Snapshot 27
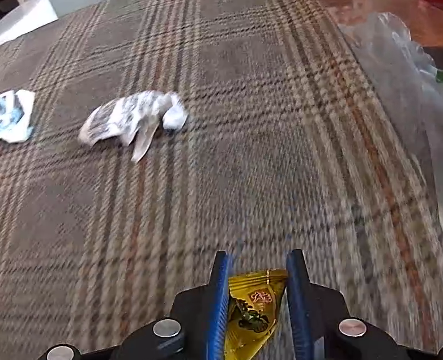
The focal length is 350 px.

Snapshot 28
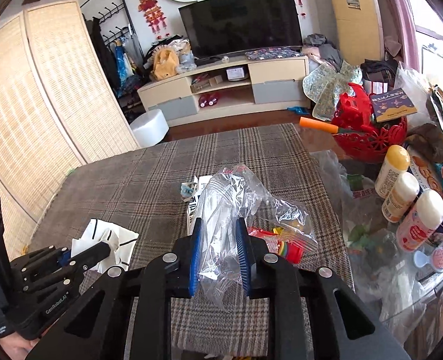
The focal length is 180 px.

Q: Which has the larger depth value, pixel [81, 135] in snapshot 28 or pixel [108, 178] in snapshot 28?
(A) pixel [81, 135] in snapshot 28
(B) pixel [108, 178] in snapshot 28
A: A
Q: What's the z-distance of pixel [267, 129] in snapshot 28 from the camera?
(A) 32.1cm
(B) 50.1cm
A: B
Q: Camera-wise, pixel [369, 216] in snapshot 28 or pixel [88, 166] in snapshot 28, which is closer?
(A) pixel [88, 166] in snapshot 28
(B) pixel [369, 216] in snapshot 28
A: B
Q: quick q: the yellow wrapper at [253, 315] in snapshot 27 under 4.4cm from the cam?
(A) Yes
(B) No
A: B
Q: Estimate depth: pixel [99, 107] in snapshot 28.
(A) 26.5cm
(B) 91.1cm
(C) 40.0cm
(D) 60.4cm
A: B
